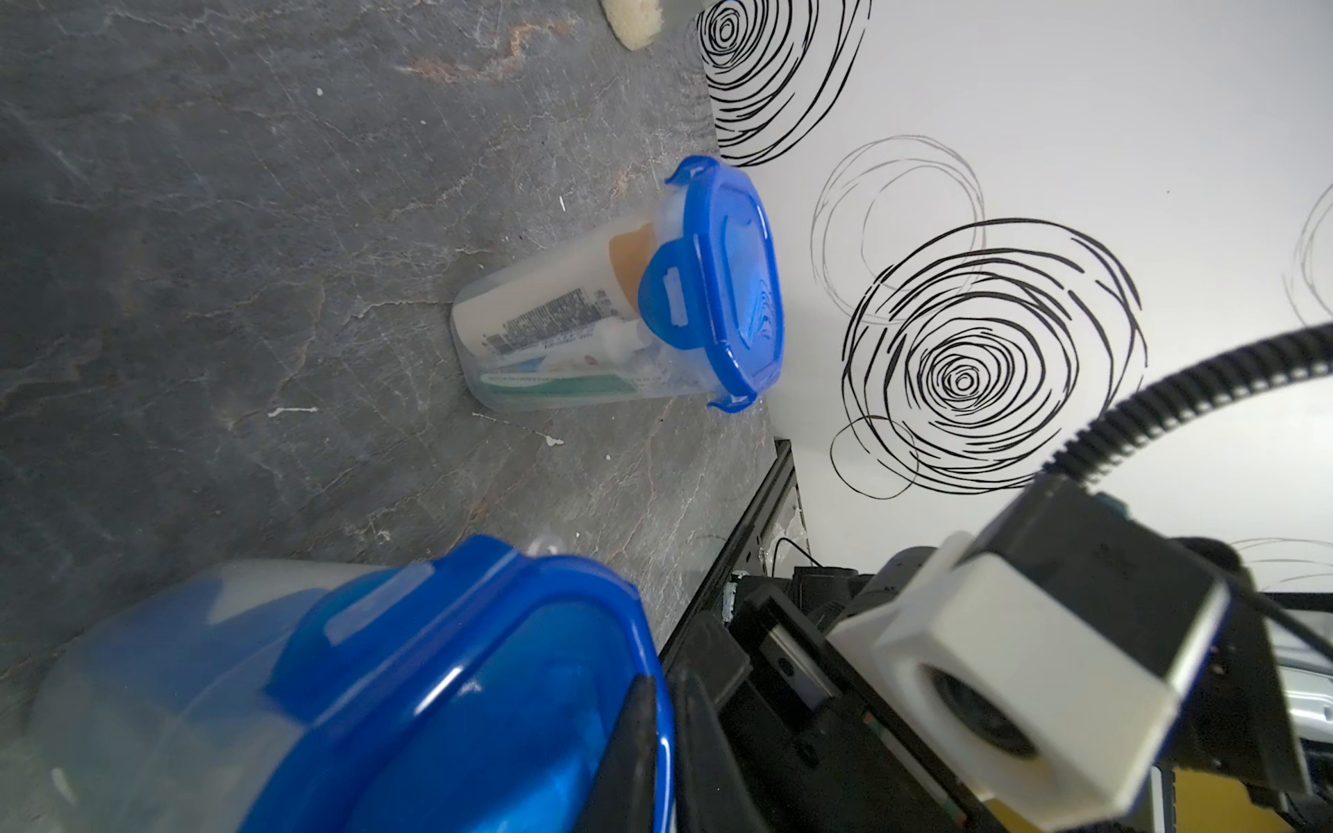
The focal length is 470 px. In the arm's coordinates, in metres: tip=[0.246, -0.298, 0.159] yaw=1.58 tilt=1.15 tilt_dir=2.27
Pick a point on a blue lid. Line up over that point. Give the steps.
Blue lid: at (448, 684)
Going straight down, the gripper lands at: (662, 685)
Offset right in the picture ≈ -0.044 m
Offset up in the picture ≈ 0.011 m
Picture right, in the arm's axes = (cos(yaw), sin(yaw)) = (cos(1.58), sin(1.58)) = (-0.009, 1.000)
Picture up, in the arm's axes = (-sin(yaw), cos(yaw)) = (-1.000, -0.009)
Move = offset right × picture right + offset up × picture up = -0.044 × (-0.009, 1.000) + 0.011 × (-1.000, -0.009) = (-0.011, -0.044) m
New position = tip + move = (0.246, -0.298) + (-0.011, -0.044) = (0.235, -0.342) m
Distance to move = √((-0.011)² + (-0.044)²) = 0.045 m
Already lined up (within 0.02 m)? 0.045 ≥ 0.02, so no
